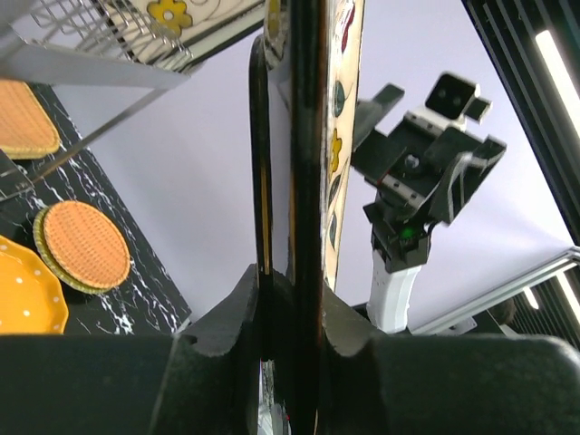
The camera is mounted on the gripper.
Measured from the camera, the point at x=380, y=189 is 14 in away.
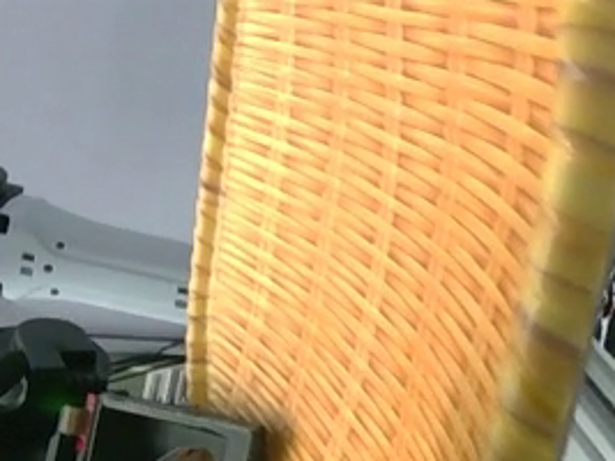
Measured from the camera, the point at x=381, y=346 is 8 in away.
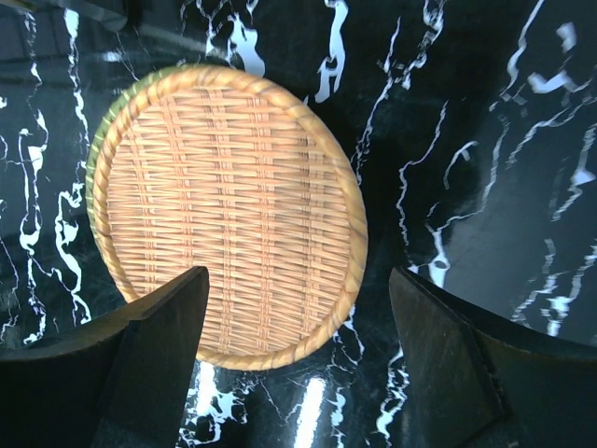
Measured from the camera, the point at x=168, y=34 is 9 in away.
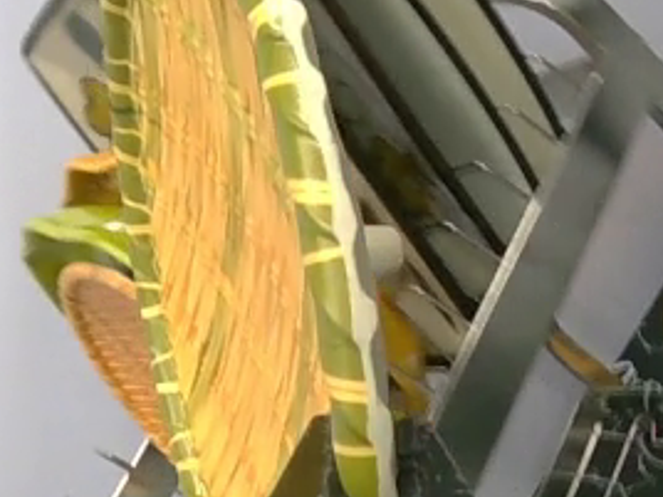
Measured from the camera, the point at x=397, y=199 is 15 in away.
